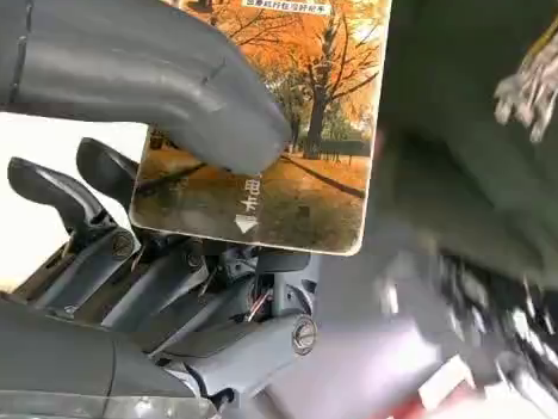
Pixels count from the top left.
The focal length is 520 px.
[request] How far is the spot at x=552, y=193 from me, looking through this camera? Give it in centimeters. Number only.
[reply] 53.5
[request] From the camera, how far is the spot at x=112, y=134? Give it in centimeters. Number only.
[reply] 47.0
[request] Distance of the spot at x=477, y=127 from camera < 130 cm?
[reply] yes
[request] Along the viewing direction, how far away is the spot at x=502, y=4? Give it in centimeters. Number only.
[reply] 53.9
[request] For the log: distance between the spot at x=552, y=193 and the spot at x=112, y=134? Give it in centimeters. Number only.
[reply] 44.3
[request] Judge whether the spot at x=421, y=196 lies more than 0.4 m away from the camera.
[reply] yes
